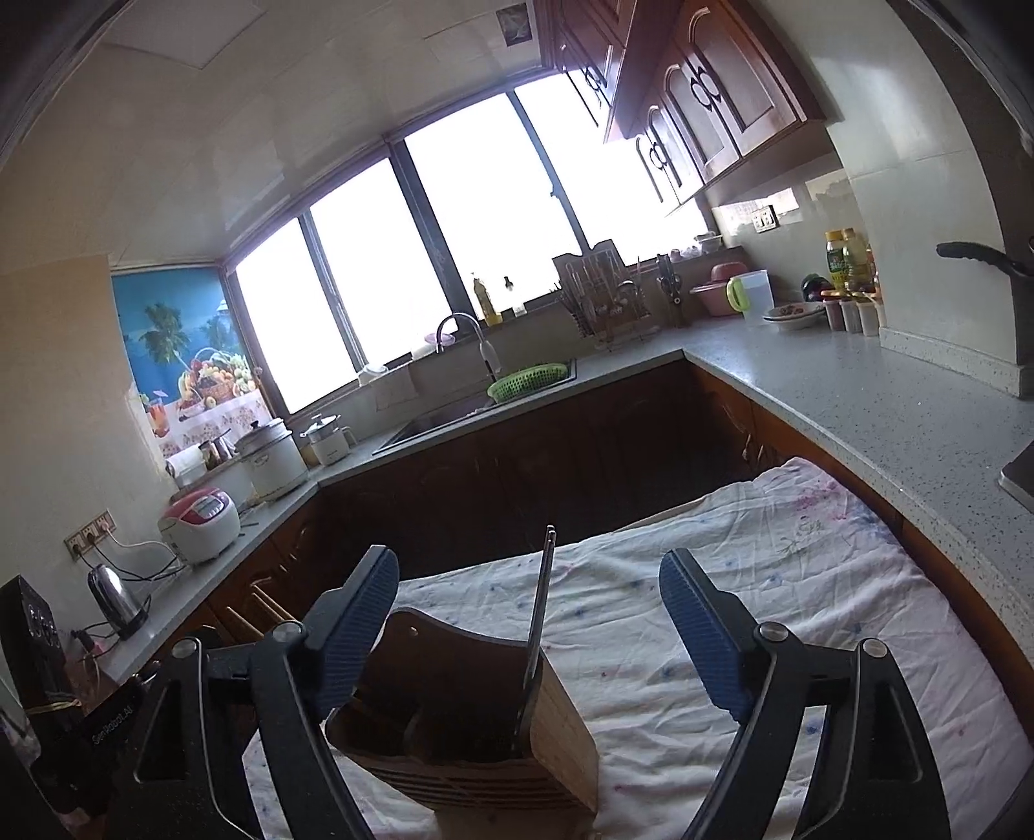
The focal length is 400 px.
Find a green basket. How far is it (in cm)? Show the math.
Pixel: (529, 380)
Edges: (489, 396), (566, 365)
Span in pixels = √((566 − 489)² + (396 − 365)²) = 83 px
Actual span ≈ 28.8 cm
Distance = focal length × actual span ÷ span in pixels = 400 × 28.8 ÷ 83 = 138.8 cm
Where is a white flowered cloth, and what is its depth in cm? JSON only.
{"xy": [788, 541], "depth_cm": 35.1}
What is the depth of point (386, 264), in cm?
182.7
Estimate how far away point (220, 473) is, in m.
1.446
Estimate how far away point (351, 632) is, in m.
0.079
